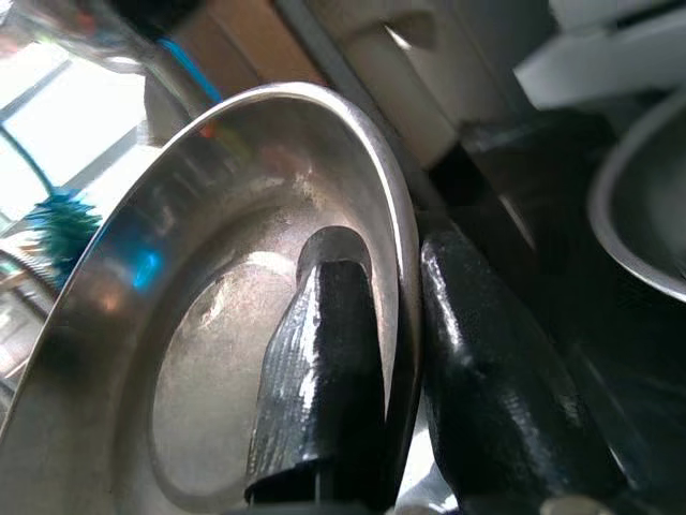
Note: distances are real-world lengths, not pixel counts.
Estimate the distance that separates the spot at pixel (33, 424) and the spot at pixel (90, 220).
Answer: 0.208 metres
From where this photo was taken, how far away is the spot at pixel (90, 220)?
Answer: 0.346 metres
Estimate, in the real 3D scene, the distance from the spot at pixel (338, 338) to the spot at pixel (259, 90).
Answer: 0.104 metres
What's the camera's distance to the spot at pixel (338, 338)?
Answer: 0.062 metres
Which one is closer up, the spot at pixel (162, 312) or the spot at pixel (176, 31)?
Answer: the spot at pixel (162, 312)
Depth to the spot at pixel (33, 424), please.
Answer: 0.179 metres
